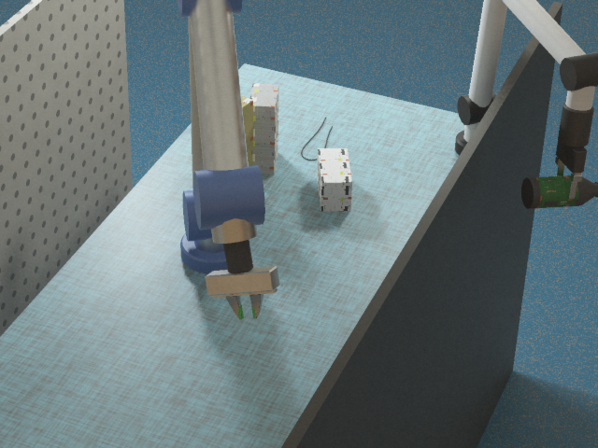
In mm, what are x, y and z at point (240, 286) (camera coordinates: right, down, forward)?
(-98, 105, 2662)

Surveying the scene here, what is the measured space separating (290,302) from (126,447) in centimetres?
49.1

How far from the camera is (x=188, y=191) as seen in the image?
3.078 m

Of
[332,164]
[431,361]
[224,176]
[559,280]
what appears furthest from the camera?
[559,280]

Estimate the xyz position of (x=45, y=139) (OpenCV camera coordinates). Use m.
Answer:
(-0.582, -0.194, 3.624)

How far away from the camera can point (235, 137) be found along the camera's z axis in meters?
2.669

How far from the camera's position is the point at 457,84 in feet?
16.795

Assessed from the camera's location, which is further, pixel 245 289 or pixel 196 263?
pixel 196 263

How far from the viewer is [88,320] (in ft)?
9.798

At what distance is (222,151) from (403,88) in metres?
2.506

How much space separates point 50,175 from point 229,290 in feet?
3.762

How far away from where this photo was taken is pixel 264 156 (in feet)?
11.052

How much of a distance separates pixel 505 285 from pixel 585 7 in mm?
2253

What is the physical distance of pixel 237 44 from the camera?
17.380ft

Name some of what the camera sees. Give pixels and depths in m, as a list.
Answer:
- bottle [556, 192]: 3.080 m

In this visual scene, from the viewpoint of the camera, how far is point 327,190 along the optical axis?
3260mm

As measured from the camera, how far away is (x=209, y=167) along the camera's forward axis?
265.0 centimetres

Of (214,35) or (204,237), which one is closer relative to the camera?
(214,35)
